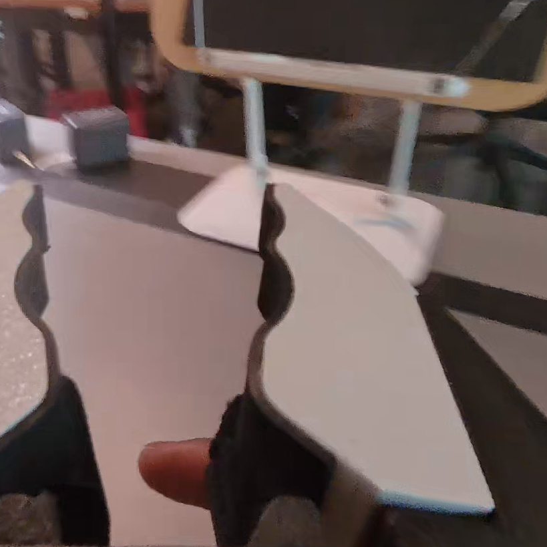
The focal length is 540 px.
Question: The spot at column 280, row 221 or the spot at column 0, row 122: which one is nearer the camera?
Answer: spot at column 280, row 221

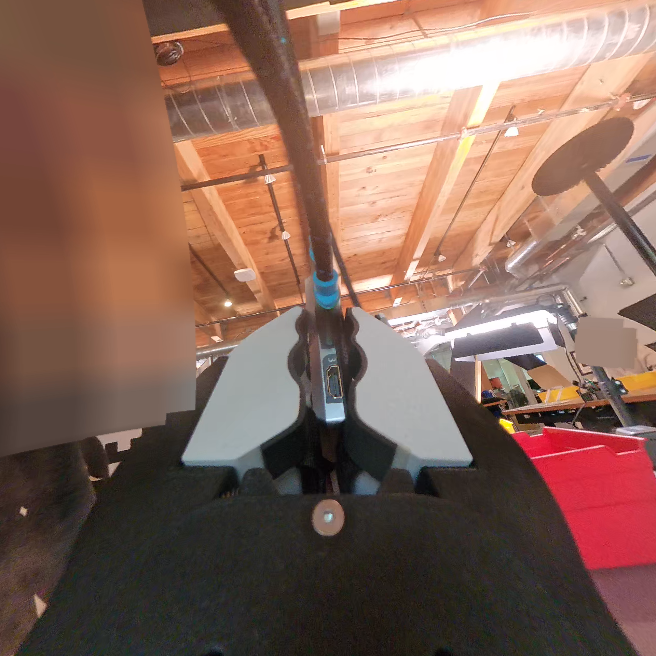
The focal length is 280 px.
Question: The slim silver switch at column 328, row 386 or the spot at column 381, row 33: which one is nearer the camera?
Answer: slim silver switch at column 328, row 386

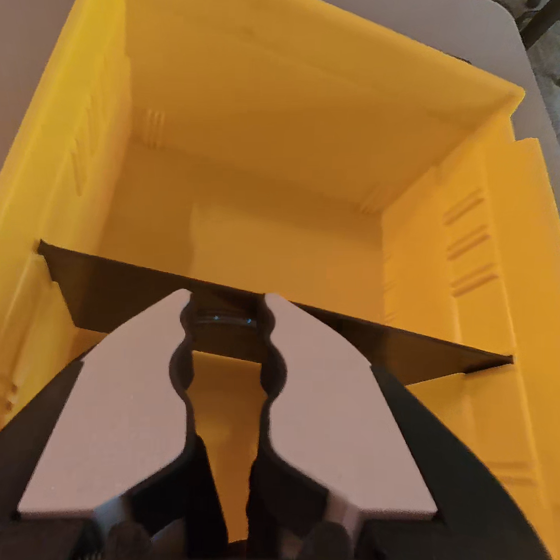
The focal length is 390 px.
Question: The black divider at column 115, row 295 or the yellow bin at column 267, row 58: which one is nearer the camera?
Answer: black divider

